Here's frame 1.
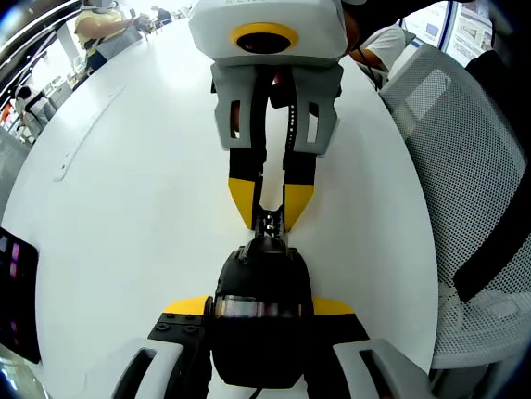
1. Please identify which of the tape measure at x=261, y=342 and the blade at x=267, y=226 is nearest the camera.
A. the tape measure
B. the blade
A. the tape measure
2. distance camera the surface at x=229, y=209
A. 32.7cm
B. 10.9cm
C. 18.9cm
C. 18.9cm
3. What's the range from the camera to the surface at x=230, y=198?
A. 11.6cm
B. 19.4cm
B. 19.4cm
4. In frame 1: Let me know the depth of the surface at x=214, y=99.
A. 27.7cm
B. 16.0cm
A. 27.7cm
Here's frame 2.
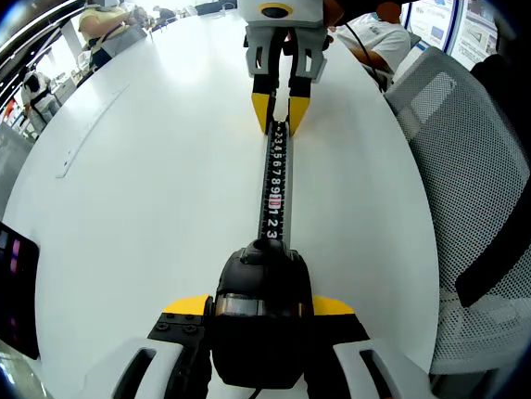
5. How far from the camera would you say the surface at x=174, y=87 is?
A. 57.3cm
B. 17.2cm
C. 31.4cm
C. 31.4cm
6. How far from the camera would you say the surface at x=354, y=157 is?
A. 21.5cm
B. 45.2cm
A. 21.5cm
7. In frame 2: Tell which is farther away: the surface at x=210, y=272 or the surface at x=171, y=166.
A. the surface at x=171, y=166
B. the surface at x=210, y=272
A. the surface at x=171, y=166
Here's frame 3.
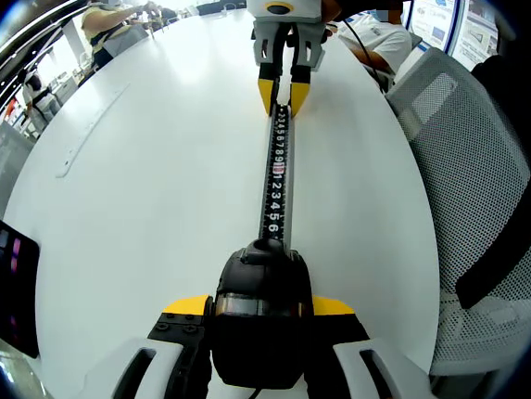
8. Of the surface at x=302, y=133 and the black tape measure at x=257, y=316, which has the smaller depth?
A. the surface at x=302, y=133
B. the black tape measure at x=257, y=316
B. the black tape measure at x=257, y=316
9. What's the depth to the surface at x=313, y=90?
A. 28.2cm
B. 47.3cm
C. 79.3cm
A. 28.2cm
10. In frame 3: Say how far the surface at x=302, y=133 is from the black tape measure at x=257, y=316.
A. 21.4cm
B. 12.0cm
A. 21.4cm
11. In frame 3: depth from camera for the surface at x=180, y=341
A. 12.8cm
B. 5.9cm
B. 5.9cm
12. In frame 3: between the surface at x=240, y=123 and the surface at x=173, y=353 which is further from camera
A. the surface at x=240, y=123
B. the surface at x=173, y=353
A. the surface at x=240, y=123
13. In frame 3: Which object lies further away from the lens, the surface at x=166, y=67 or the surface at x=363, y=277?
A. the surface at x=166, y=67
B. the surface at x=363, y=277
A. the surface at x=166, y=67
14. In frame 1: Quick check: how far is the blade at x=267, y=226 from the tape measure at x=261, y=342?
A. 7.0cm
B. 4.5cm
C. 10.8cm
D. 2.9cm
C. 10.8cm
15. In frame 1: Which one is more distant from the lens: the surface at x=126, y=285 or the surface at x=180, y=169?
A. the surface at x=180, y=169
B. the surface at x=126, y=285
A. the surface at x=180, y=169
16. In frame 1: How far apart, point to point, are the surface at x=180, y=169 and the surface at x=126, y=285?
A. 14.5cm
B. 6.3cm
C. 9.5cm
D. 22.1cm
A. 14.5cm
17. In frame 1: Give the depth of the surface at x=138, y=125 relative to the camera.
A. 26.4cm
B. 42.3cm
A. 26.4cm
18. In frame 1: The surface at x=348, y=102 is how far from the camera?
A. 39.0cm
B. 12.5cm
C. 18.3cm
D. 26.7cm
D. 26.7cm
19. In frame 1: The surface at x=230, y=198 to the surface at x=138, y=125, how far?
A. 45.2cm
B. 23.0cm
B. 23.0cm
